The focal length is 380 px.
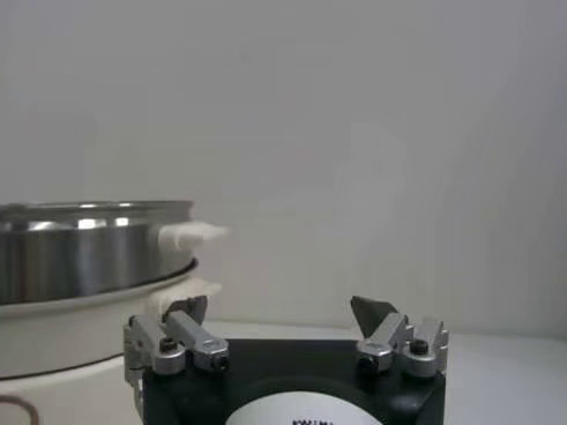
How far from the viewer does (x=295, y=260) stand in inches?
25.69

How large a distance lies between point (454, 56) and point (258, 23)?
31.2 cm

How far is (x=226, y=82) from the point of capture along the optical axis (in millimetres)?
643

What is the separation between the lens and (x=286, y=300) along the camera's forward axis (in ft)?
2.17

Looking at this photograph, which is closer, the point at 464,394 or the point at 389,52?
the point at 464,394

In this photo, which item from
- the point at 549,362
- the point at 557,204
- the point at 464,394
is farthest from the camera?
the point at 557,204

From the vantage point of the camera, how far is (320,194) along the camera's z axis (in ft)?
2.09

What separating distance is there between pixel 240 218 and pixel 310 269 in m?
0.15

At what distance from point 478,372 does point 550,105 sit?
1.319 feet

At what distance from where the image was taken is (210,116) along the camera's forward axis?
2.136 feet

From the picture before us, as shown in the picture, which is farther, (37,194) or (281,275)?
(37,194)

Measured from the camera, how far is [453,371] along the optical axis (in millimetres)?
486

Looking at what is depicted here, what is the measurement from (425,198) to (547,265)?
210mm

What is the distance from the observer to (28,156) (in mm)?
712

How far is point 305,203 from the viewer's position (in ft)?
2.11

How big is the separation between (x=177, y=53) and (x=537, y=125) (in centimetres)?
58.5

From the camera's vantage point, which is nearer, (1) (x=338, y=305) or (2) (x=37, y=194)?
(1) (x=338, y=305)

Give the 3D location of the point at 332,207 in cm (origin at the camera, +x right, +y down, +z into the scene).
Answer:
(7.9, -0.8, 63.6)

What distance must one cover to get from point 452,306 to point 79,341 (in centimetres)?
55.2

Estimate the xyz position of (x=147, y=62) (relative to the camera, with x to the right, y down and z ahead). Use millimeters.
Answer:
(-240, -262, 661)

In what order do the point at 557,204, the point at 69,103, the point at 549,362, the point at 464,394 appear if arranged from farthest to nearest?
the point at 69,103 > the point at 557,204 > the point at 549,362 > the point at 464,394

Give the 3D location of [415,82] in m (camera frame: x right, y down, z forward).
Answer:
(0.204, -0.201, 0.606)

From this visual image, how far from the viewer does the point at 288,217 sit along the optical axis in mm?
648
